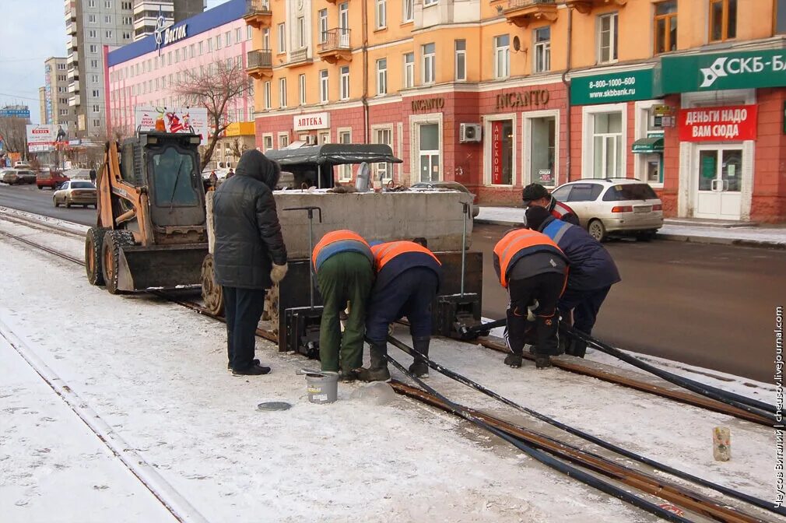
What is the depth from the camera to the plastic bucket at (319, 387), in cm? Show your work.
Opposite edges: (306, 387), (337, 387)
Actual size parallel to the image plane: about 23.8 cm
Apparent size = 337 - 306 = 31 px
Focal length: about 850 px
Distance = focal length * actual size / apparent size = 850 * 23.8 / 31 = 652.6 cm
